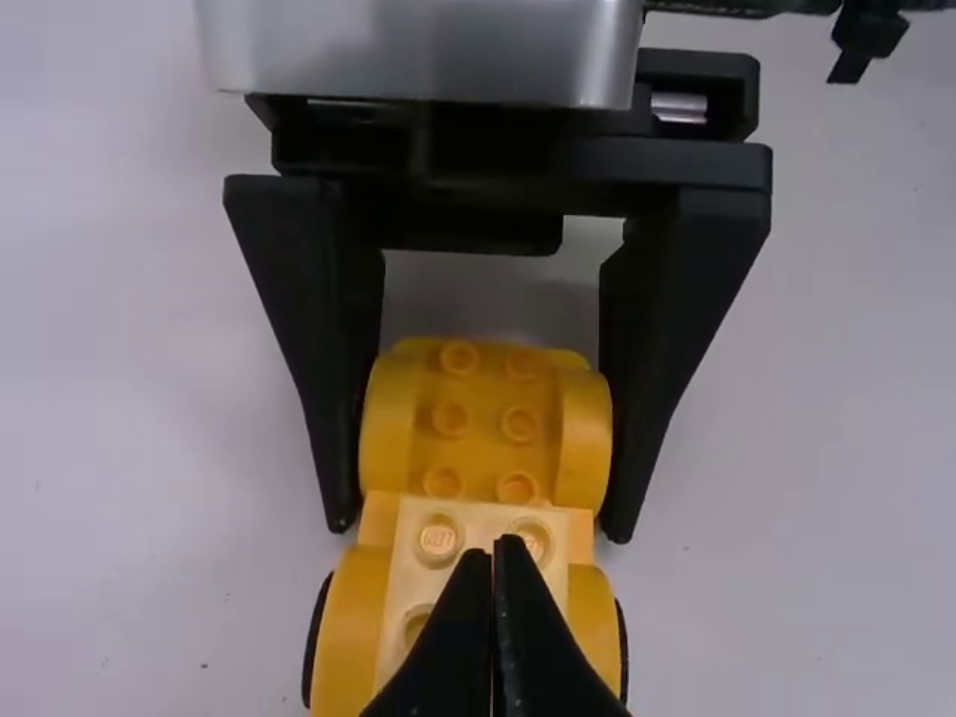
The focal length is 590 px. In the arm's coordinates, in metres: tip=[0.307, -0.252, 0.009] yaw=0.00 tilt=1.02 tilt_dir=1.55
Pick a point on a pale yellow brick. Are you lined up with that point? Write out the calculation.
Pale yellow brick: pixel (486, 523)
Spot straight below the gripper: (490, 621)
Error right in the image ~ -0.001 m
Error up in the image ~ 0.010 m
Image right, in the arm's axes = (cos(yaw), sin(yaw)) = (cos(0.00), sin(0.00)) = (1.000, 0.000)
Image up, in the arm's axes = (-sin(yaw), cos(yaw)) = (0.000, 1.000)
Move = error right * image right + error up * image up = -0.001 * (1.000, 0.000) + 0.010 * (0.000, 1.000) = (-0.001, 0.010) m
New position = tip + move = (0.307, -0.252) + (-0.001, 0.010) = (0.306, -0.242) m
Distance to move = sqrt((-0.001)**2 + 0.010**2) = 0.010 m
Lined up (within 0.02 m)? 0.010 < 0.02, so yes
